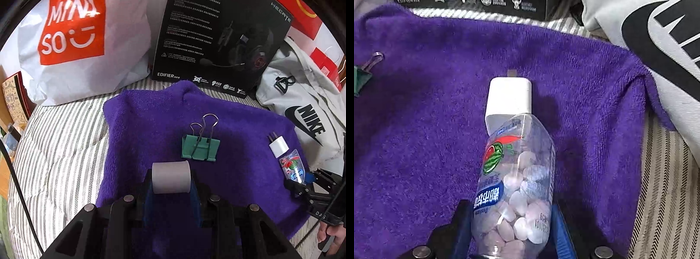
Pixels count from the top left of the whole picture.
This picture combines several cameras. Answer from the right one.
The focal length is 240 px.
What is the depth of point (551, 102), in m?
0.160
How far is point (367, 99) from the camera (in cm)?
17.7
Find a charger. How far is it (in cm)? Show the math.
Pixel: (508, 100)
Endpoints: (486, 105), (531, 105)
Size in pixels = 531 - 486 = 45 px
Real size ≈ 2.6 cm
Distance from the camera = focal length * real size / size in pixels = 240 * 2.6 / 45 = 13.9 cm
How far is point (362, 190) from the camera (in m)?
0.139
